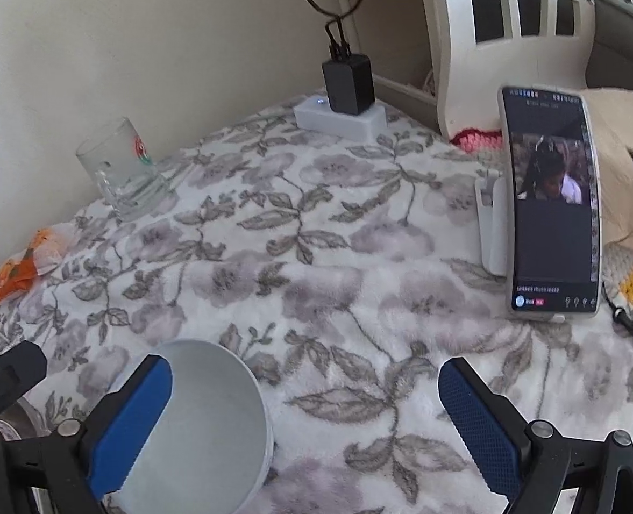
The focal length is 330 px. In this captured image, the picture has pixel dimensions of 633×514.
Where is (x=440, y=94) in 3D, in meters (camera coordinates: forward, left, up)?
(0.311, -0.136, 0.177)

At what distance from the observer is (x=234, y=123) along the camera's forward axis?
481mm

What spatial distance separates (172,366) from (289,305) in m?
0.096

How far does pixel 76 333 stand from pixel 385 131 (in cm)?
41.7

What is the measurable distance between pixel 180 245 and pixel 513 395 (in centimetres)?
31.4

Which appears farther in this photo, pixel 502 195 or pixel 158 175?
pixel 158 175

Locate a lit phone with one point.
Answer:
(552, 200)

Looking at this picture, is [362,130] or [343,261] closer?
[343,261]

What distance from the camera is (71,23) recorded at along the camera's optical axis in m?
0.290

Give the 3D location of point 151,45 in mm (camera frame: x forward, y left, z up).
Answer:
(378, 244, 321)

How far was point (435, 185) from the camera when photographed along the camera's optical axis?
29.0 centimetres

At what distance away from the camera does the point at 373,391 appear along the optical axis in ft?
0.616

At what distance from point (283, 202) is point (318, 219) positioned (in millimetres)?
46

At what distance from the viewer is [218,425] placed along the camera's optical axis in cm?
18.4

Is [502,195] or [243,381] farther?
[502,195]

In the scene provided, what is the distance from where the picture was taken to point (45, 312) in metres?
0.302

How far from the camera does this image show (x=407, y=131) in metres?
0.361

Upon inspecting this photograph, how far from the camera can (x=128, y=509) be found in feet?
0.382
